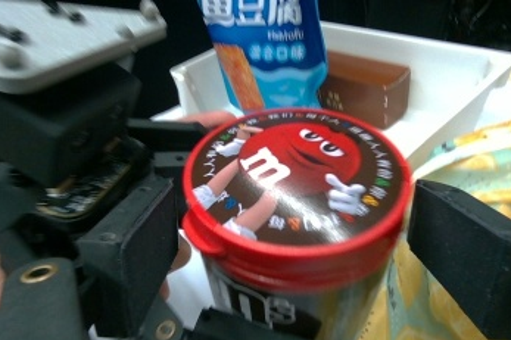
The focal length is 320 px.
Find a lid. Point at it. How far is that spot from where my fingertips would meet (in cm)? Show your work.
Where the fingertips would meet: pixel (289, 195), depth ≈ 11.2 cm
Lid: pixel (296, 178), depth ≈ 9.5 cm
Ahead = object depth − fingertip depth = 9.5 − 11.2 = -1.7 cm
Right of the fingertips ≈ 0.1 cm
Down from the fingertips ≈ -0.6 cm
Straight-line distance = √(ahead² + right² + down²) = √((-1.7)² + 0.1² + (-0.6)²) = 1.8 cm
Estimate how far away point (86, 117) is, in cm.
7.5
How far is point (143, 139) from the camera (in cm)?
14.3
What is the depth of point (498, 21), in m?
1.651
